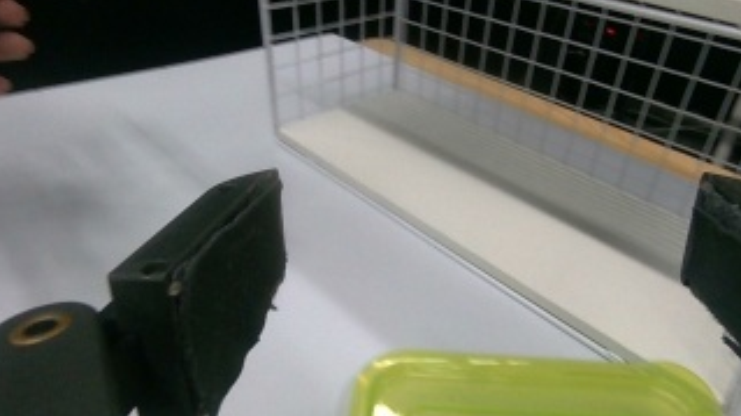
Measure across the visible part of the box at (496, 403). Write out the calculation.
Physical size: about 15.1 cm
Endpoints: (351, 403), (716, 403)
Apparent size = 716 - 351 = 365 px
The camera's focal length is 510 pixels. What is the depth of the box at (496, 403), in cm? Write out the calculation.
Depth = focal length * physical size / apparent size = 510 * 15.1 / 365 = 21.1 cm
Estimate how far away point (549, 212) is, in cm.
38.2
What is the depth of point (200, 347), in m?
0.066
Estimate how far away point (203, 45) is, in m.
0.812
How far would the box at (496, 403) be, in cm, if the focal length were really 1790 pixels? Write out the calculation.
Depth = focal length * physical size / apparent size = 1790 * 15.1 / 365 = 74.1 cm
